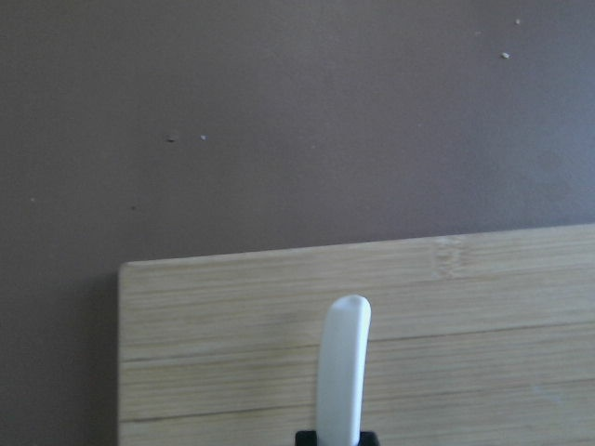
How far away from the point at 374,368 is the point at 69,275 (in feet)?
0.47

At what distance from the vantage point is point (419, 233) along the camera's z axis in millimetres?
207

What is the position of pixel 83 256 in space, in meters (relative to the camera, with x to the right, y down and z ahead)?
(-0.102, 0.017, 0.203)

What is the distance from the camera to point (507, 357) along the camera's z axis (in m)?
0.18

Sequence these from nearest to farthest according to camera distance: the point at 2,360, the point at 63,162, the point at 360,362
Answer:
the point at 360,362 < the point at 2,360 < the point at 63,162

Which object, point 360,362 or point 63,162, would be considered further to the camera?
point 63,162

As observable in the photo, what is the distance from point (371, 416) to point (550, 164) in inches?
6.00

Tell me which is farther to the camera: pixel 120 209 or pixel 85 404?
pixel 120 209

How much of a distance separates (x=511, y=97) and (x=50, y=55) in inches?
9.70

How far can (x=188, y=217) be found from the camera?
0.684 feet

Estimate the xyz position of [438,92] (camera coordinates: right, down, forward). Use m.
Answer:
(0.074, -0.068, 0.227)

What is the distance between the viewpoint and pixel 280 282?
184 millimetres

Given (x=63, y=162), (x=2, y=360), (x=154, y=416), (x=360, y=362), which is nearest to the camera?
(x=360, y=362)

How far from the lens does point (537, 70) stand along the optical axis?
231mm

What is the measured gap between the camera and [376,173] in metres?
0.21

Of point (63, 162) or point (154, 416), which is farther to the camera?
point (63, 162)

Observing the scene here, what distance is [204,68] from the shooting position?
229 millimetres

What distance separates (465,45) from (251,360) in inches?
7.75

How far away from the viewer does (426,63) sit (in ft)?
0.76

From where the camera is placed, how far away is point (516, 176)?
0.21m

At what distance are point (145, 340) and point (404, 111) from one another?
0.17 metres

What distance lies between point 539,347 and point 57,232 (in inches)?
8.76

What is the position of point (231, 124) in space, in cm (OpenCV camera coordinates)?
(-3.4, -5.0, 22.1)
